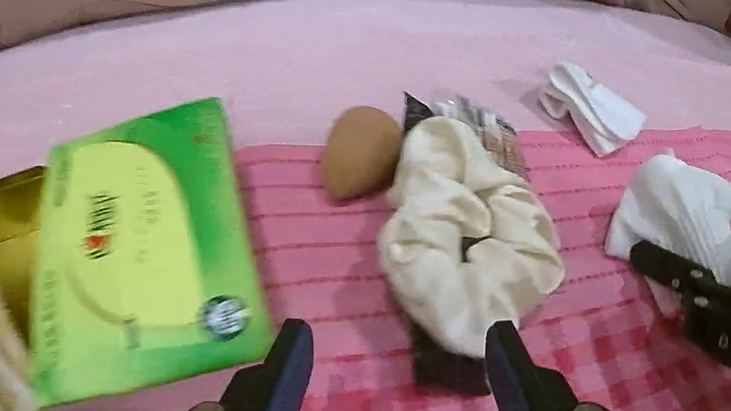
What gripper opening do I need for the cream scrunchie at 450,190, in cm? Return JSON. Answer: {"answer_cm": 8.0}
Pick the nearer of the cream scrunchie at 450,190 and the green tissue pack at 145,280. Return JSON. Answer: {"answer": "green tissue pack"}
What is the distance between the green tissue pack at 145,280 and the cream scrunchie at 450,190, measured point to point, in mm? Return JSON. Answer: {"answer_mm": 122}
